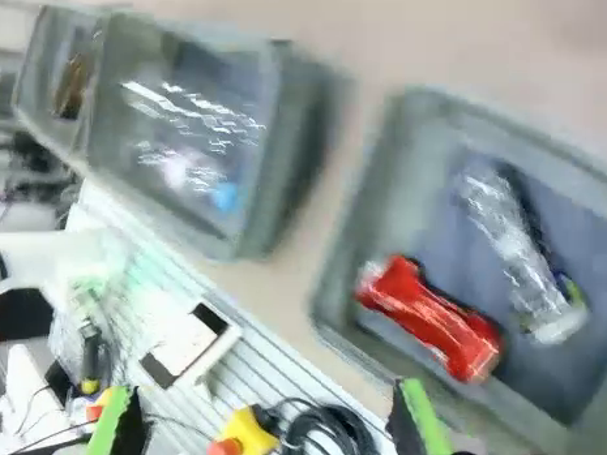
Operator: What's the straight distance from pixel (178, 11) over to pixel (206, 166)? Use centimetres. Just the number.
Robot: 25
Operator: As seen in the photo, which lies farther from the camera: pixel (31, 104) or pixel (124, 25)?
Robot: pixel (31, 104)
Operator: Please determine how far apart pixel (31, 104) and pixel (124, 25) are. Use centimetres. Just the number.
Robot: 39
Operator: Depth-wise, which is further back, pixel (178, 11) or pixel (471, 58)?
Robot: pixel (178, 11)
